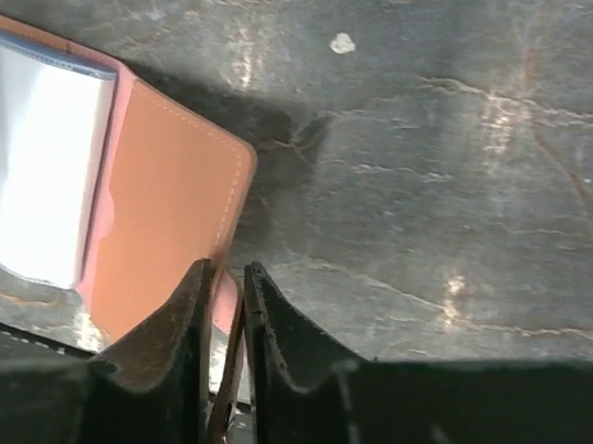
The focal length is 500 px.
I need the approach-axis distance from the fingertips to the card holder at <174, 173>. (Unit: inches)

Approx. 1.5 in.

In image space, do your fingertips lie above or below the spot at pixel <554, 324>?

In the photo, the fingertips are above the spot at pixel <554, 324>.

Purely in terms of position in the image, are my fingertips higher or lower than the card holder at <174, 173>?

The fingertips are lower in the image.

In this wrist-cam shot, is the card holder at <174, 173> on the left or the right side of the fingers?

The answer is left.

